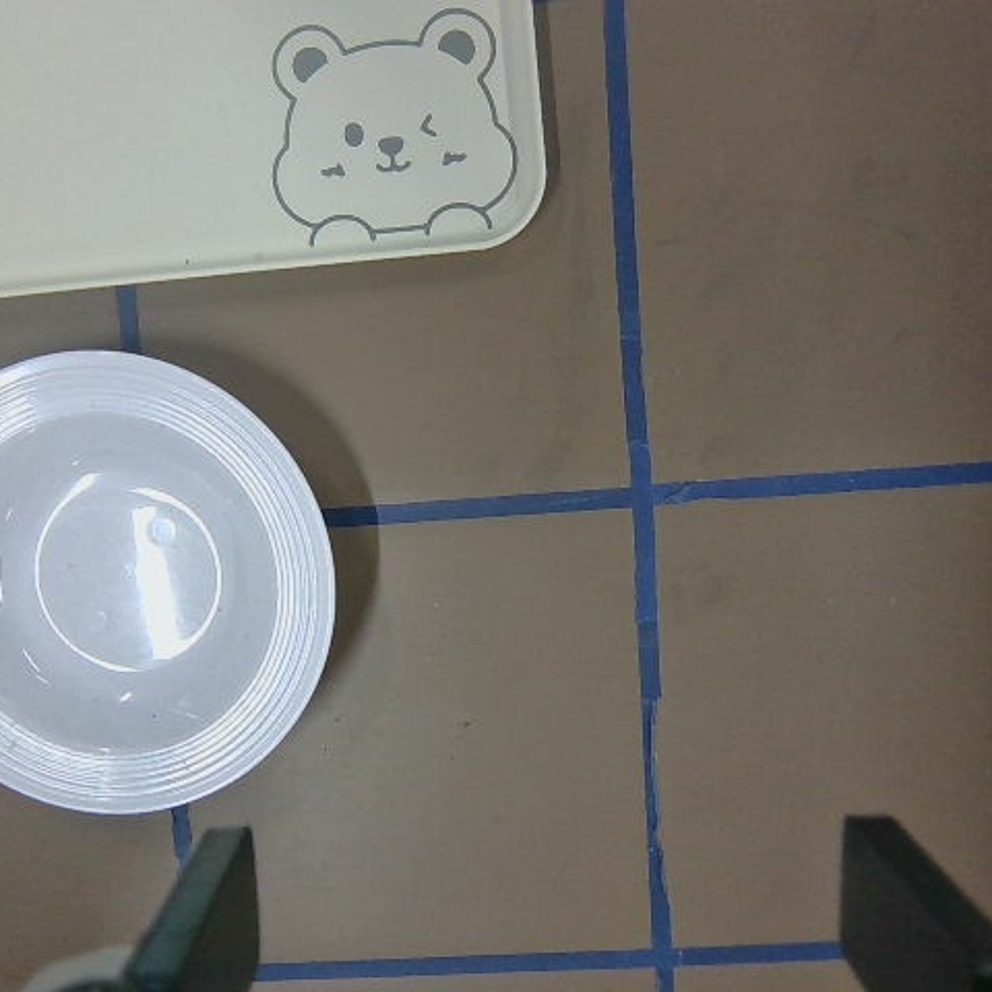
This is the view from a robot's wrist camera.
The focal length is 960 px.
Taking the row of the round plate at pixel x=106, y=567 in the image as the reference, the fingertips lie below it.
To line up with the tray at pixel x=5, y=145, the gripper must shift left.
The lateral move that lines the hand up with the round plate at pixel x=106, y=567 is 19.6 cm left.
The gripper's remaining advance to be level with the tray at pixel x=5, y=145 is 32.4 cm.
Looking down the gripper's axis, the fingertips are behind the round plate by 32.1 cm.
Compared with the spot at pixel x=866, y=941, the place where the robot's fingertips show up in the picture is higher.
